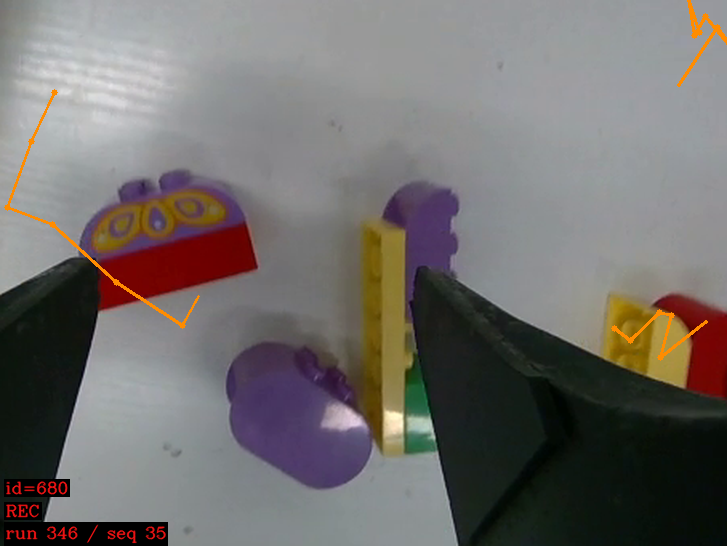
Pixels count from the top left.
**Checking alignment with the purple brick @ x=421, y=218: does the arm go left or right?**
right

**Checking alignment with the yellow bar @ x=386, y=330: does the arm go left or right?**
right

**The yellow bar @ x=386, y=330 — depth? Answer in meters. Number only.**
0.254

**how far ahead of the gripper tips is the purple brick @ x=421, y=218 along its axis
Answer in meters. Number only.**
0.073

